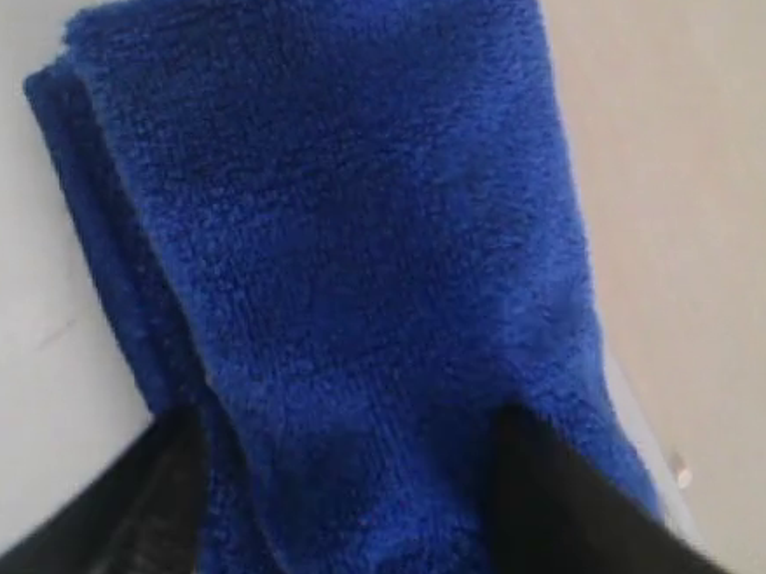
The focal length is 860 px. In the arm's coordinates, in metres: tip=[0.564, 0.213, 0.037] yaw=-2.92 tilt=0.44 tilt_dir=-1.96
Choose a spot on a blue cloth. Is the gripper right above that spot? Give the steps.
Blue cloth: pixel (309, 150)
Going straight down, the gripper lands at: (351, 467)
Offset right in the image ≈ -0.011 m
Offset up in the image ≈ 0.041 m
Image right, in the arm's axes = (cos(yaw), sin(yaw)) = (cos(-2.92), sin(-2.92)) = (-0.976, -0.220)
Image up, in the arm's axes = (-sin(yaw), cos(yaw)) = (0.220, -0.976)
Move = offset right × image right + offset up × image up = -0.011 × (-0.976, -0.220) + 0.041 × (0.220, -0.976) = (0.020, -0.038) m
New position = tip + move = (0.564, 0.213) + (0.020, -0.038) = (0.584, 0.175) m
Distance to move = √(0.020² + (-0.038)²) = 0.043 m
Lined up (within 0.02 m)? 0.043 ≥ 0.02, so no
